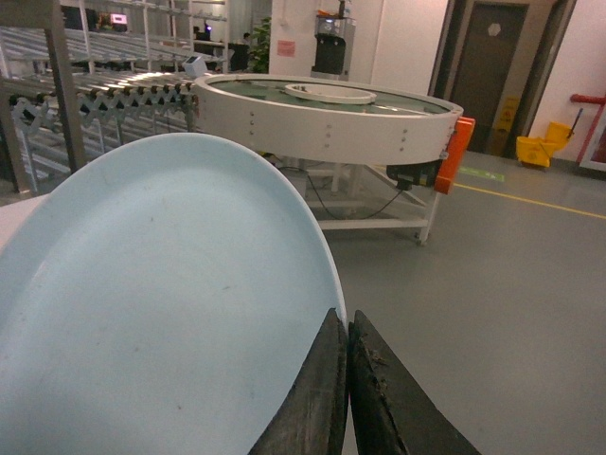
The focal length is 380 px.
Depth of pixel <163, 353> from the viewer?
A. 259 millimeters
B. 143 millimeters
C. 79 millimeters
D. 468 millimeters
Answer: B
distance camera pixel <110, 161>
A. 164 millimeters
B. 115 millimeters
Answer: A
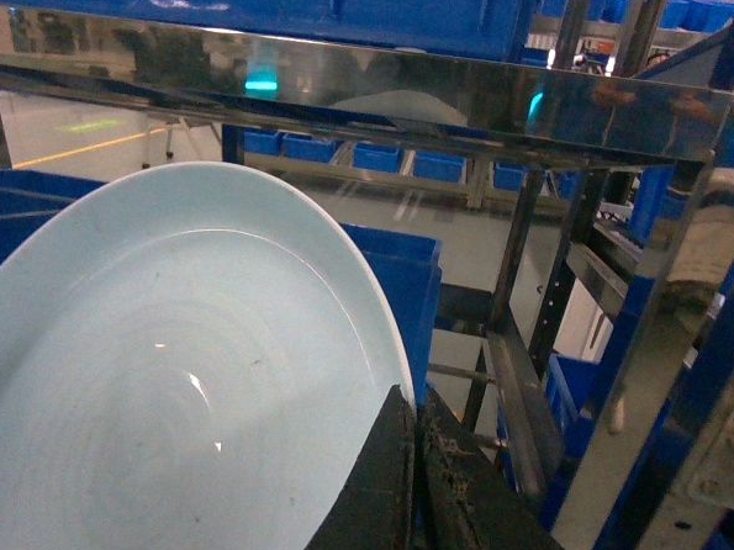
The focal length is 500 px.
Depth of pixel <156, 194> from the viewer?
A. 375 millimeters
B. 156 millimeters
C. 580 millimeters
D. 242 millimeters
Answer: B
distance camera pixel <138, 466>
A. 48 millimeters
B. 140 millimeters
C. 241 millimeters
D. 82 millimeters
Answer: B
